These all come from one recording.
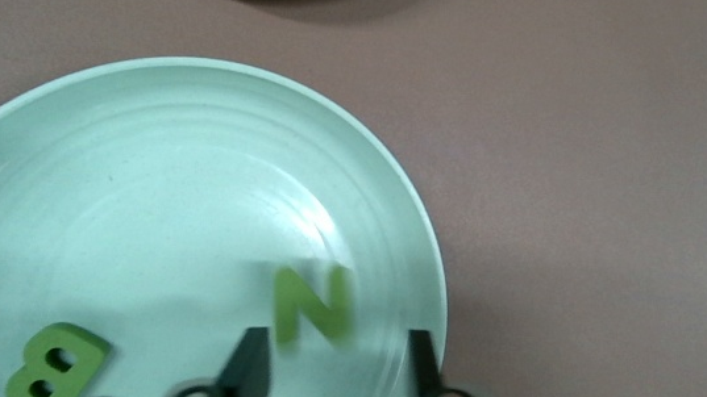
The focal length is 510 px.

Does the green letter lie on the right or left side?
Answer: left
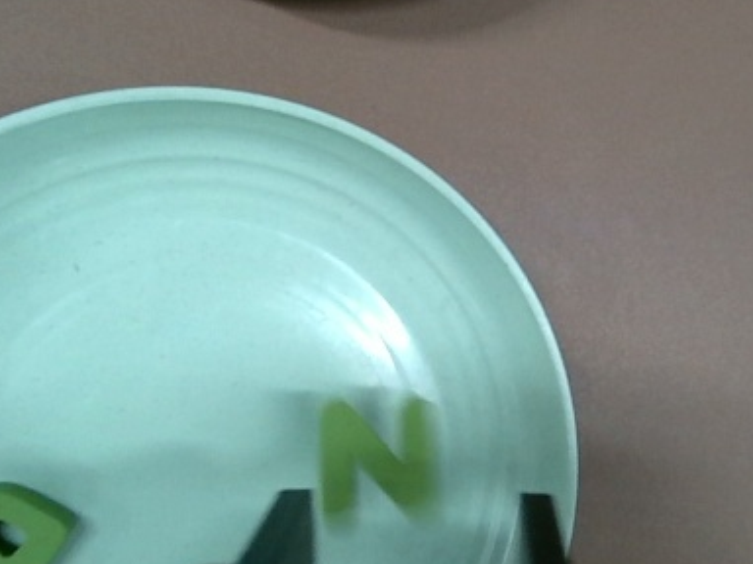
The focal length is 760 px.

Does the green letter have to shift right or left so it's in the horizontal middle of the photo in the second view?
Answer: right
